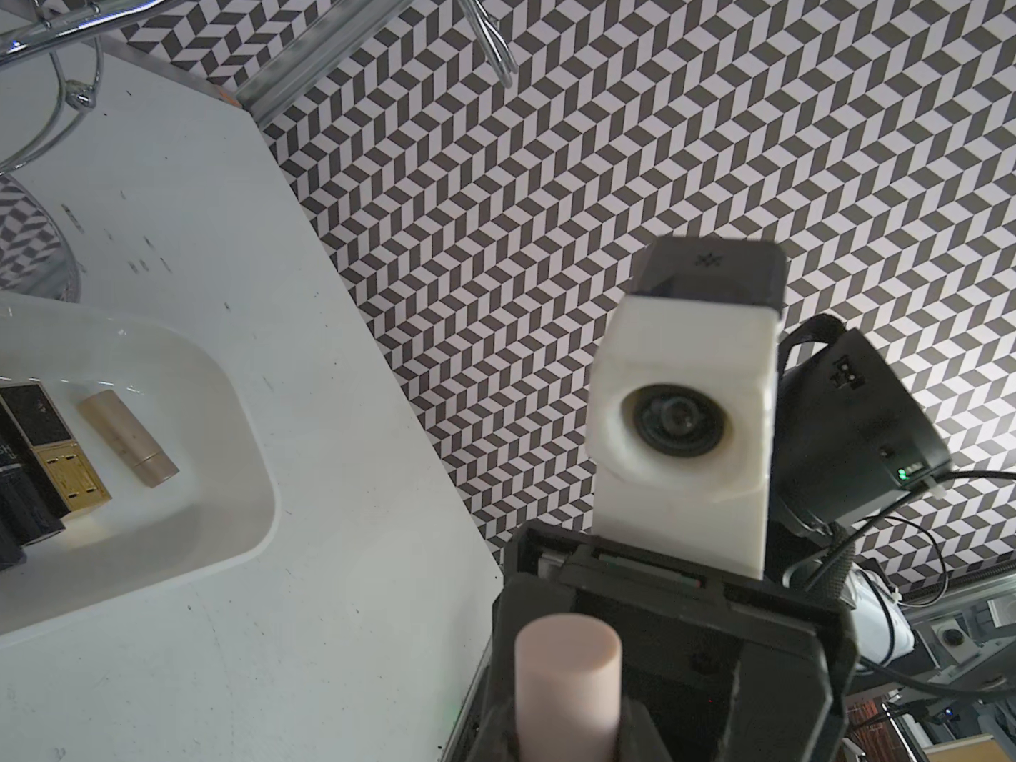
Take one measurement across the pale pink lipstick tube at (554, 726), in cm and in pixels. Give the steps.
True size ≈ 1.6 cm
Endpoints: (516, 726), (618, 726)
Apparent size = 618 − 516 = 102 px
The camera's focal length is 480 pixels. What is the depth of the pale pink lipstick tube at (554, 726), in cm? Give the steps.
Depth = focal length × true size ÷ apparent size = 480 × 1.6 ÷ 102 = 7.5 cm
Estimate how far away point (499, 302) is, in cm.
71.5
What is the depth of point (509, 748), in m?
0.077
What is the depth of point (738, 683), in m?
0.112
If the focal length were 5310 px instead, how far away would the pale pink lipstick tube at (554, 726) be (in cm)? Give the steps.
Depth = focal length × true size ÷ apparent size = 5310 × 1.6 ÷ 102 = 83.3 cm
